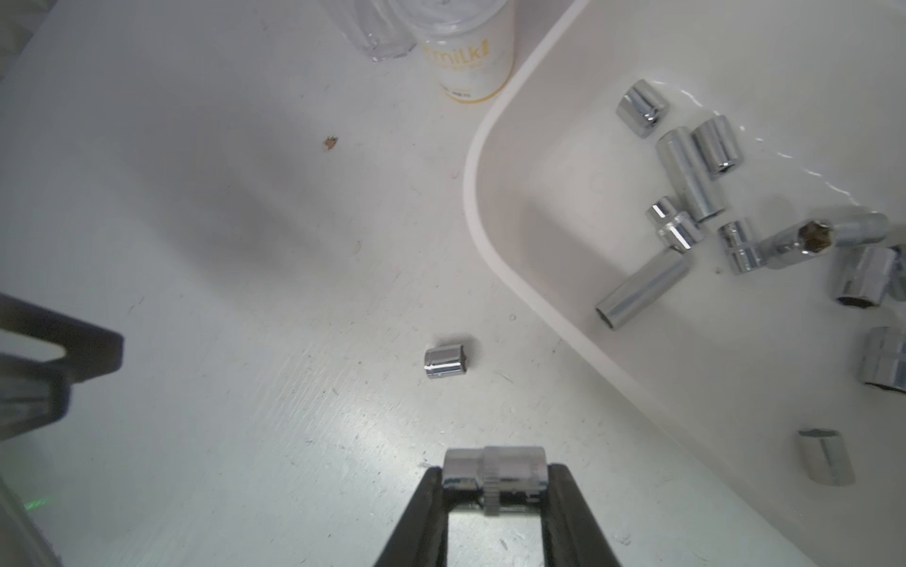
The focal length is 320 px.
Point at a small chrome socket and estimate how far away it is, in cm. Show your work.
Pixel: (643, 107)
Edges: (625, 93), (658, 123)
Size in pixels = √((658 - 625)² + (123 - 93)²) = 45 px
True size ≈ 2.5 cm
Depth = focal length · true size / size in pixels = 320 · 2.5 / 45 = 17.8 cm
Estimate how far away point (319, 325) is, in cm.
20.3
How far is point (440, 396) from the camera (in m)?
0.186
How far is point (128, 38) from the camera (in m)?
0.263
